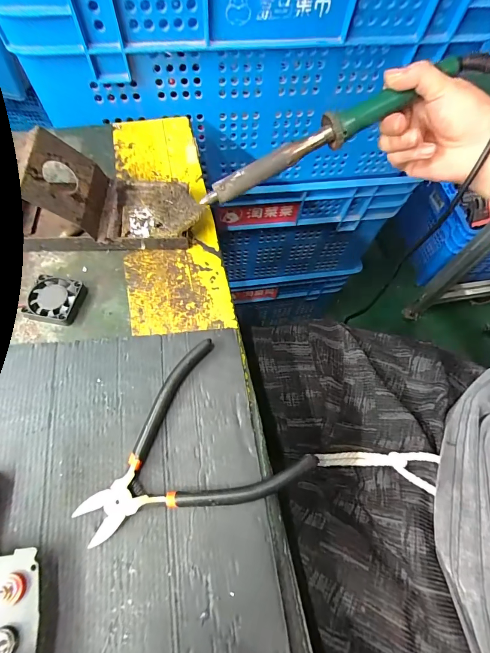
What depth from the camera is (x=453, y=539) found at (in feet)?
0.901

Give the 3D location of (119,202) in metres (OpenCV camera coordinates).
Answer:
(-0.123, -0.122, 0.334)

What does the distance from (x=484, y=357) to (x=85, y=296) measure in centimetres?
136.4

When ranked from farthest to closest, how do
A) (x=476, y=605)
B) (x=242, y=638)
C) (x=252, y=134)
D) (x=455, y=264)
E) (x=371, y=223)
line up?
(x=455, y=264), (x=371, y=223), (x=252, y=134), (x=476, y=605), (x=242, y=638)

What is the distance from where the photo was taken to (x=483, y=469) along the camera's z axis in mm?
287

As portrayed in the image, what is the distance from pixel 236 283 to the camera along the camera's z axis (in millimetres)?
829

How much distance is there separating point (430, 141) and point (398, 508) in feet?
1.195

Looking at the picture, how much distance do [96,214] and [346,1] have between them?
334 mm

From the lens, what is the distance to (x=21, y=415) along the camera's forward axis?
0.252m

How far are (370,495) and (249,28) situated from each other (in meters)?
0.482

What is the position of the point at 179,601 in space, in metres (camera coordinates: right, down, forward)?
(-0.040, 0.170, 0.210)

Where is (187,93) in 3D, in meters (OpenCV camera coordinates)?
(-0.070, -0.284, 0.414)

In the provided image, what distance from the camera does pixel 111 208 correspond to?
315mm

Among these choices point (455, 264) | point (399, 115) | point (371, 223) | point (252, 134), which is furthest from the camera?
point (455, 264)

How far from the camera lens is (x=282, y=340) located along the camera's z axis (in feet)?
1.413

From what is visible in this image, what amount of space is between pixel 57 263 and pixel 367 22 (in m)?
0.415

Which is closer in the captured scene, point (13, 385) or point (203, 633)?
point (203, 633)

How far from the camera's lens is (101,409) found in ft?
0.847

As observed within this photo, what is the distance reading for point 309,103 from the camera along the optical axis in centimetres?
44.7

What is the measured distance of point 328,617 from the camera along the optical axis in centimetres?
27.8

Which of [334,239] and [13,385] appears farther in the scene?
[334,239]

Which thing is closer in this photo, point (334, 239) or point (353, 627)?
point (353, 627)

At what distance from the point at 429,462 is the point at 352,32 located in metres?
0.455
